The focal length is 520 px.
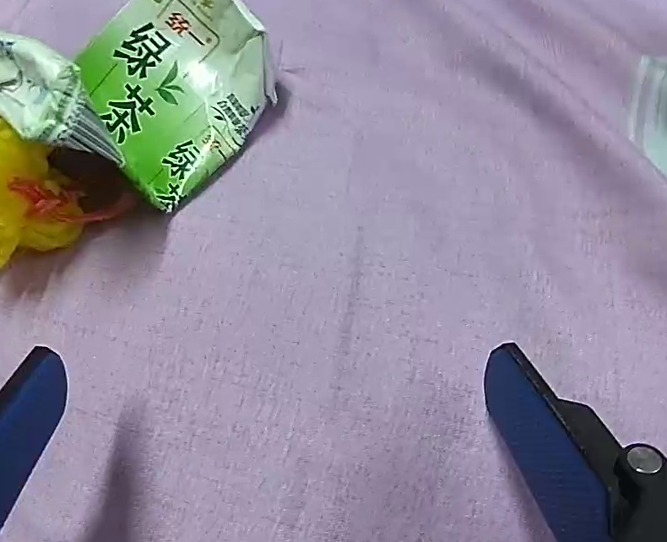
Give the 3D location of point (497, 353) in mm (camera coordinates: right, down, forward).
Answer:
(38, 19, 114)

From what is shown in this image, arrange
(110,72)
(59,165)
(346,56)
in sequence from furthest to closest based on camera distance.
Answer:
(346,56) > (110,72) > (59,165)

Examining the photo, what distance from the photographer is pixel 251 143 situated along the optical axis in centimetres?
17.6

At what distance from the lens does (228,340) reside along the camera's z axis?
0.141 metres

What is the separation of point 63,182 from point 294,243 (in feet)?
0.254

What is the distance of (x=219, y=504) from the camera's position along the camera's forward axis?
0.387 feet

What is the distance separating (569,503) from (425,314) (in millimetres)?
68

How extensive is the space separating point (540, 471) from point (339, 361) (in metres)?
0.060

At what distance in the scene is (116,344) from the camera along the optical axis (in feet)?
0.473

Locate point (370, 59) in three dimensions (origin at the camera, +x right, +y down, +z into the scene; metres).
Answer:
(0.016, -0.082, 0.191)

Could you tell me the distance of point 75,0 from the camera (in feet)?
0.867

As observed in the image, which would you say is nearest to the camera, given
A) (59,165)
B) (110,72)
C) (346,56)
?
(59,165)

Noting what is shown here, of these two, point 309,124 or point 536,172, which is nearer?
point 536,172

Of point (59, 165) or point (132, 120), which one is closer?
point (59, 165)

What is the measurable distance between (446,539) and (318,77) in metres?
0.162

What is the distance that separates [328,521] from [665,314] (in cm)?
10.4

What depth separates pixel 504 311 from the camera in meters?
0.134

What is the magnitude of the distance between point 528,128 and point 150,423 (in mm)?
147

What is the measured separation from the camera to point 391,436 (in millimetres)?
123

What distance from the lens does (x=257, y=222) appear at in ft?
0.525

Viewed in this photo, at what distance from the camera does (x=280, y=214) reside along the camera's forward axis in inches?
6.30

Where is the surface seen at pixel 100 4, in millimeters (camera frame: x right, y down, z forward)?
(-135, -155, 254)

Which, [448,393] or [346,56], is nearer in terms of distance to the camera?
[448,393]
